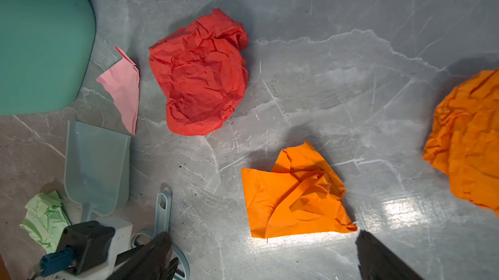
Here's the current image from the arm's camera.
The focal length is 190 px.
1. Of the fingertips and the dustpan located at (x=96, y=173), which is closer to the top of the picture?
The dustpan located at (x=96, y=173).
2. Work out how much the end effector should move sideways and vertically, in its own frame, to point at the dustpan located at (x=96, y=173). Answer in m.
Left 0.27 m / down 0.11 m.
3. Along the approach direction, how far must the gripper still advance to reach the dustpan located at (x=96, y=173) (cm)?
19 cm.
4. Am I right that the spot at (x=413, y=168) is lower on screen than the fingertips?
No.
